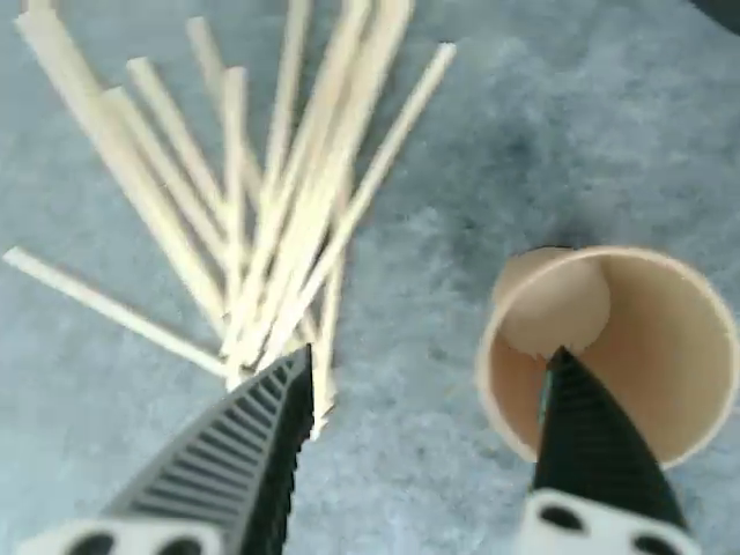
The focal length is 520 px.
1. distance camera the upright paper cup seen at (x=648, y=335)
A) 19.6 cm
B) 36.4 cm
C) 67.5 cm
A
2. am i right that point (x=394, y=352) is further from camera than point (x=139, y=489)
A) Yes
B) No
A
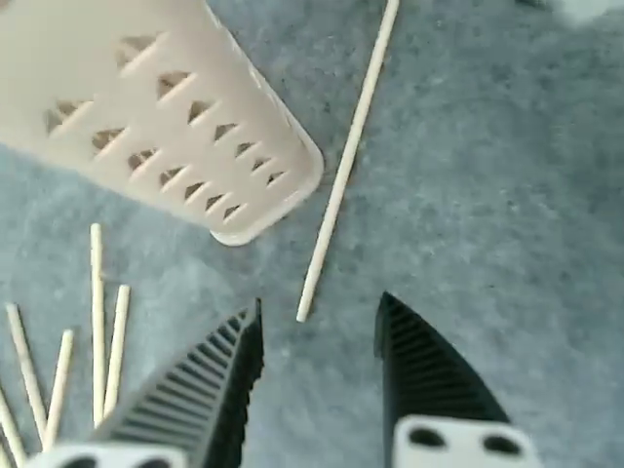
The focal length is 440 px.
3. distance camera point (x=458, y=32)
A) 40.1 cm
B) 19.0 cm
B
